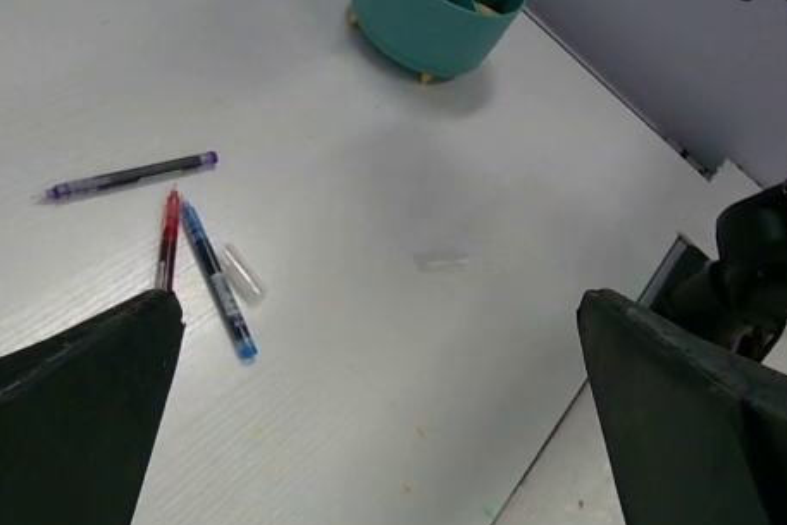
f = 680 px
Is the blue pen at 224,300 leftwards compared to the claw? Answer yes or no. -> Yes
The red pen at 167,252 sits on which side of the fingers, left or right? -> Left
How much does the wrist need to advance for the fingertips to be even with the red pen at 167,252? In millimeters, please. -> 172 mm
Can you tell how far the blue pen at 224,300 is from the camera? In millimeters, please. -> 416 mm
